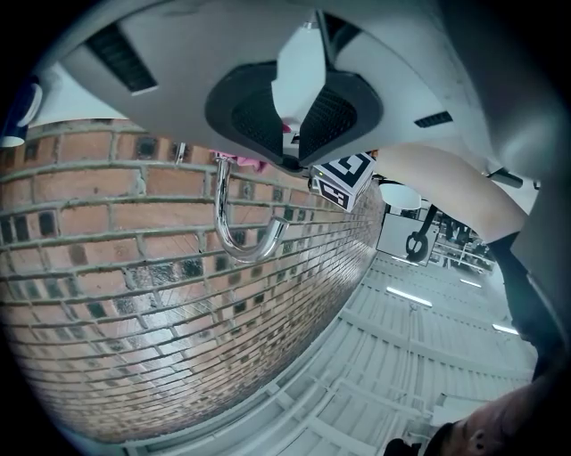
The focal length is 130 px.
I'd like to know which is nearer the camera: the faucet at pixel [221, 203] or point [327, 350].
The faucet at pixel [221, 203]
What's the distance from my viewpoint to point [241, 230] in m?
Approximately 0.337 metres
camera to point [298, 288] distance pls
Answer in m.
Approximately 0.637 metres
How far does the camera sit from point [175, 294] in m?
Approximately 0.236 metres
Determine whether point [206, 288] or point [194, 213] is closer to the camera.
Point [194, 213]
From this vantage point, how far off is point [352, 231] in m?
Approximately 1.090 metres
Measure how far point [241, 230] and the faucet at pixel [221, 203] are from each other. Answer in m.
Approximately 0.136 metres
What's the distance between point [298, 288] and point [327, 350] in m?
Approximately 1.797 metres
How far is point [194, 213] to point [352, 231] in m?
Approximately 1.120 metres
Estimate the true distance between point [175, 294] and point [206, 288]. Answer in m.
Approximately 0.078 metres
